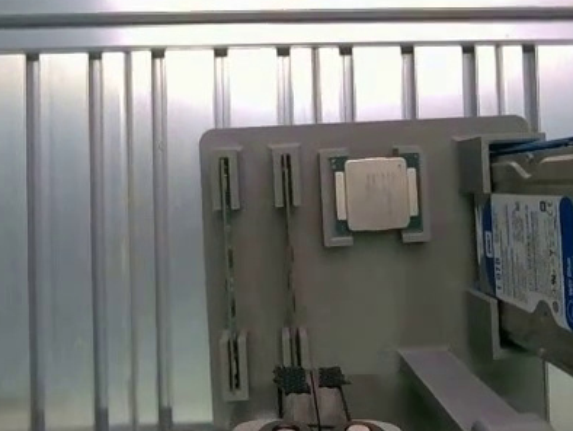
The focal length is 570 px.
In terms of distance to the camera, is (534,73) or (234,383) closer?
(234,383)

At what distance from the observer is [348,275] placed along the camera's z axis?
1.174ft

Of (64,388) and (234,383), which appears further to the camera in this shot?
(64,388)

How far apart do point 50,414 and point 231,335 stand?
128 millimetres

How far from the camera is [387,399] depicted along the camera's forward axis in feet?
1.191

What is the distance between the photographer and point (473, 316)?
0.355m

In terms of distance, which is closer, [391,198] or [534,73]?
[391,198]

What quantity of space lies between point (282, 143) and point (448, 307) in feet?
0.477

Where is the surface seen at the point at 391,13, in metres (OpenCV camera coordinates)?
(0.068, -0.131, 0.363)

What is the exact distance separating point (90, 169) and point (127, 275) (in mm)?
71

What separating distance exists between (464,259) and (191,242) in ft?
0.561

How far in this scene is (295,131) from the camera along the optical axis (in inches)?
13.98

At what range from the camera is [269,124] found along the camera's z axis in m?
0.360

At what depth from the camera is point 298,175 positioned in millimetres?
332

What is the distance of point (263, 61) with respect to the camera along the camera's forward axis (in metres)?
0.361

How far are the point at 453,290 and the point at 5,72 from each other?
0.314 meters

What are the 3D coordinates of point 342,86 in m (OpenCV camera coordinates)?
(0.036, -0.083, 0.365)

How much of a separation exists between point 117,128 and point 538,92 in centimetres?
27.3

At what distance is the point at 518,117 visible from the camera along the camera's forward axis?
1.189ft

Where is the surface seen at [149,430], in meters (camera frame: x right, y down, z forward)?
(-0.086, 0.133, 0.366)

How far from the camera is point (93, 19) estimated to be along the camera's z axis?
1.168 feet
